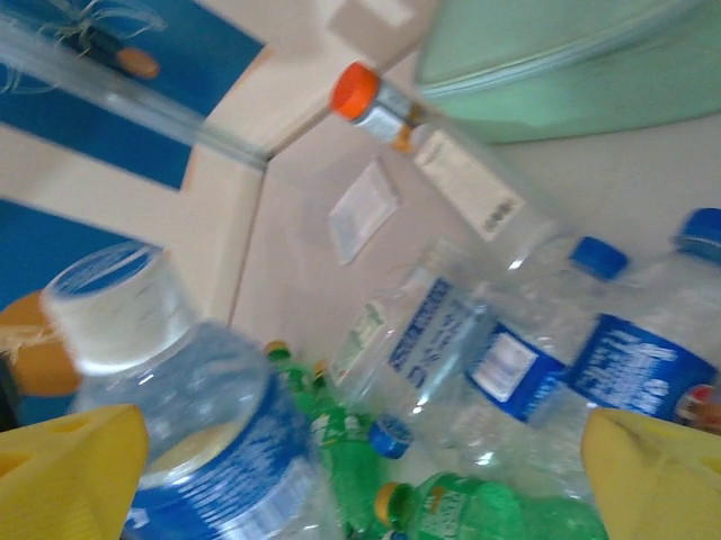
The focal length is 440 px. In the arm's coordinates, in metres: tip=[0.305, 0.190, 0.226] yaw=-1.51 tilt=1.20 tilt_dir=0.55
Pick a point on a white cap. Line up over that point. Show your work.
White cap: at (118, 308)
Where the gripper would land: (708, 476)
Offset right in the image ≈ -0.035 m
Offset up in the image ≈ 0.027 m
Image right, in the arm's axes = (cos(yaw), sin(yaw)) = (cos(-1.51), sin(-1.51)) = (0.061, -0.998)
Image up, in the arm's axes = (-sin(yaw), cos(yaw)) = (0.998, 0.061)
Move = offset right · image right + offset up · image up = -0.035 · (0.061, -0.998) + 0.027 · (0.998, 0.061) = (0.025, 0.037) m
New position = tip + move = (0.305, 0.190) + (0.025, 0.037) = (0.330, 0.227) m
Length of the move = √(0.025² + 0.037²) = 0.045 m
Lined up before the move (within 0.02 m)? 0.045 ≥ 0.02, so no
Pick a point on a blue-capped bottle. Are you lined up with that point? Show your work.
Blue-capped bottle: at (544, 314)
Where the gripper would land: (708, 476)
Offset right in the image ≈ -0.038 m
Offset up in the image ≈ 0.083 m
Image right, in the arm's axes = (cos(yaw), sin(yaw)) = (cos(-1.51), sin(-1.51)) = (0.061, -0.998)
Image up, in the arm's axes = (-sin(yaw), cos(yaw)) = (0.998, 0.061)
Move = offset right · image right + offset up · image up = -0.038 · (0.061, -0.998) + 0.083 · (0.998, 0.061) = (0.081, 0.043) m
New position = tip + move = (0.305, 0.190) + (0.081, 0.043) = (0.386, 0.233) m
Length of the move = √(0.081² + 0.043²) = 0.092 m
Lined up (within 0.02 m)? 0.092 ≥ 0.02, so no
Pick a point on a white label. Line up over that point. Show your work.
White label: at (487, 203)
Where the gripper would land: (708, 476)
Offset right in the image ≈ -0.056 m
Offset up in the image ≈ 0.168 m
Image right, in the arm's axes = (cos(yaw), sin(yaw)) = (cos(-1.51), sin(-1.51)) = (0.061, -0.998)
Image up, in the arm's axes = (-sin(yaw), cos(yaw)) = (0.998, 0.061)
Move = offset right · image right + offset up · image up = -0.056 · (0.061, -0.998) + 0.168 · (0.998, 0.061) = (0.164, 0.066) m
New position = tip + move = (0.305, 0.190) + (0.164, 0.066) = (0.469, 0.256) m
Length of the move = √(0.164² + 0.066²) = 0.177 m
Lined up before the move (within 0.02 m)? 0.177 ≥ 0.02, so no
